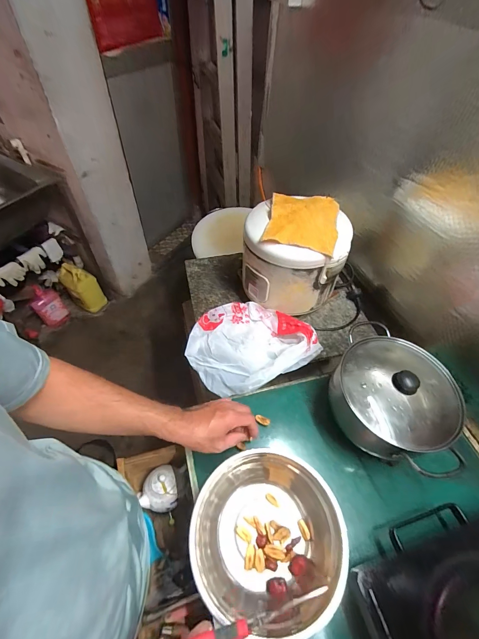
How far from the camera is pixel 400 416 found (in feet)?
1.621

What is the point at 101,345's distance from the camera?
1710 millimetres

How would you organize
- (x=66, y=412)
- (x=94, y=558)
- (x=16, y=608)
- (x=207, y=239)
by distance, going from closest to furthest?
(x=16, y=608), (x=94, y=558), (x=66, y=412), (x=207, y=239)

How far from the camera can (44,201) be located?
1.385 meters

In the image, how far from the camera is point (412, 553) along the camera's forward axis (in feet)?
1.599

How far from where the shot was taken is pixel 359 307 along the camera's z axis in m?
0.850

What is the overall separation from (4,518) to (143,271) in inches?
71.57

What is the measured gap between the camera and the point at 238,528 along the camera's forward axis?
49.1 cm

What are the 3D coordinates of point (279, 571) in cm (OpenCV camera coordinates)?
(6.5, 40.7, 46.8)

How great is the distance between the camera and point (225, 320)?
30.25 inches

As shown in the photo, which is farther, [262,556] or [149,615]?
[149,615]

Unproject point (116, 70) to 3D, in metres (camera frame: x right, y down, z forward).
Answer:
(-0.574, -1.161, 1.348)

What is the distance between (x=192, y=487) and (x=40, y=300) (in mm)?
1536

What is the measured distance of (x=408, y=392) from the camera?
1.687ft

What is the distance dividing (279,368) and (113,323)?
143.0 cm

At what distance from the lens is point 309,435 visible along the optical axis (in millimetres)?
608

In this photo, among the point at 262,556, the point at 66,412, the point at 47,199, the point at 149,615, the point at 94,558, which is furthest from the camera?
the point at 47,199

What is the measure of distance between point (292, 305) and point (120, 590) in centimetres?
62.3

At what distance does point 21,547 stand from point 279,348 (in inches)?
22.71

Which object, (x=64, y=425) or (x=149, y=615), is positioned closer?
(x=64, y=425)

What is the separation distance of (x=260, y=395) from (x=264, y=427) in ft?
0.243

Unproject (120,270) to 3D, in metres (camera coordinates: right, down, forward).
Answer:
(-0.729, -0.298, 1.780)

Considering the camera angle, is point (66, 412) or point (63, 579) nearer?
point (63, 579)
